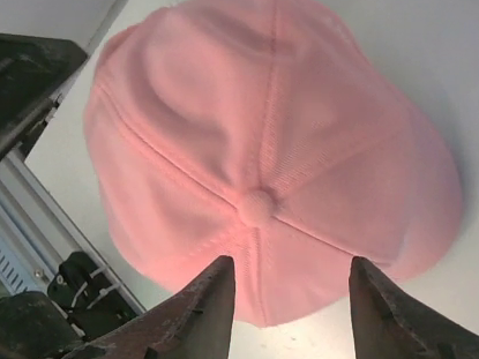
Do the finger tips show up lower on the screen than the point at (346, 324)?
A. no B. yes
A. no
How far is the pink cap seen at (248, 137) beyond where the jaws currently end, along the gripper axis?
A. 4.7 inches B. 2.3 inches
B. 2.3 inches
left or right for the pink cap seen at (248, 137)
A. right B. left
B. left
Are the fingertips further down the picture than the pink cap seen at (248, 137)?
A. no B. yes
B. yes
